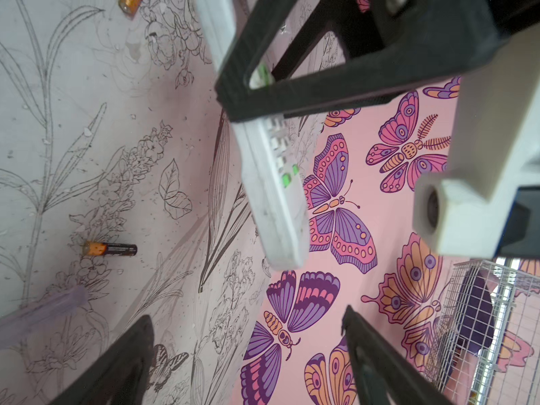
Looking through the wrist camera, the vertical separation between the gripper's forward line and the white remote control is 49 millimetres up.
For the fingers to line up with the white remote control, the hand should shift 11 millimetres to the right.
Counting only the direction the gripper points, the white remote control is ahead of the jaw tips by 29 millimetres.
